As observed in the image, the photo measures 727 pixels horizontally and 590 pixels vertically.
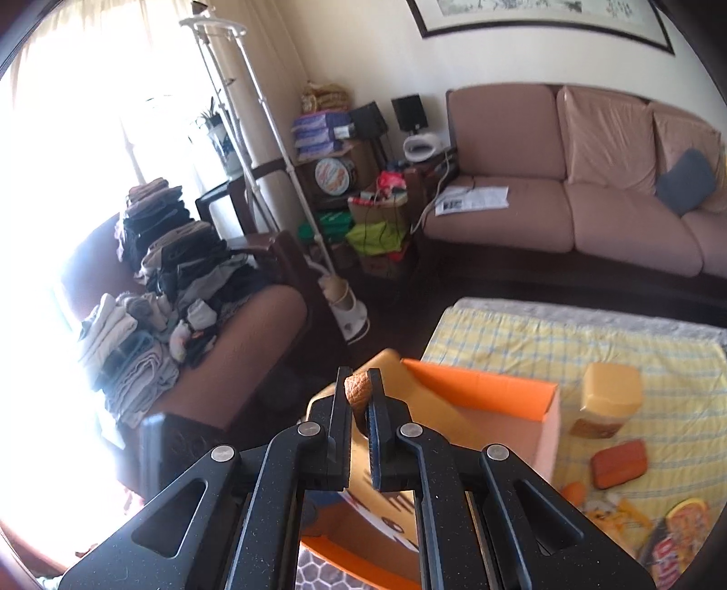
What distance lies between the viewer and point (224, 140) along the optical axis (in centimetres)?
88.0

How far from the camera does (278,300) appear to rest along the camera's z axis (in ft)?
2.63

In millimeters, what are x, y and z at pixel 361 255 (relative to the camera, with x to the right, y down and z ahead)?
(27, -240, 1452)

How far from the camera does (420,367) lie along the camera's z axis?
38.2 centimetres

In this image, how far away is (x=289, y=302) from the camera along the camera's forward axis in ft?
2.67

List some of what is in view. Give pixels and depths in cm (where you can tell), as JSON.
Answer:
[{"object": "orange box", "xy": [500, 408], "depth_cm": 34.6}, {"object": "yellow lidded container", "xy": [608, 399]}, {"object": "tiger box", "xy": [424, 408]}, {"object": "red-brown case", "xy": [620, 463]}, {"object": "yellow checked cloth", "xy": [568, 344], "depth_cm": 39.3}, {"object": "sofa", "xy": [591, 182]}]

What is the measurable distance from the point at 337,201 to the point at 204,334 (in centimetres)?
116.5

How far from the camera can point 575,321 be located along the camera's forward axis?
427 millimetres

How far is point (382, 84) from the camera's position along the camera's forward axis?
4.324 ft

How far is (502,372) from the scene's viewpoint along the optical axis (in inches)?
16.29

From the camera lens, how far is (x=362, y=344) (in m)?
1.15

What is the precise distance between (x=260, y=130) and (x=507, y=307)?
1.43 metres

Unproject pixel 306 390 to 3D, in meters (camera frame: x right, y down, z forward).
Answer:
(-0.166, 0.296, 0.893)

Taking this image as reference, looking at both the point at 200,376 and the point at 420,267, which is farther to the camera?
the point at 420,267

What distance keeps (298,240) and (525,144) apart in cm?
133.2

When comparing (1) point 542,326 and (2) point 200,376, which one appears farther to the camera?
(2) point 200,376

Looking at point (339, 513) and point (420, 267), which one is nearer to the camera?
point (339, 513)

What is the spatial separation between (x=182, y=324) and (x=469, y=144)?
58.07 inches
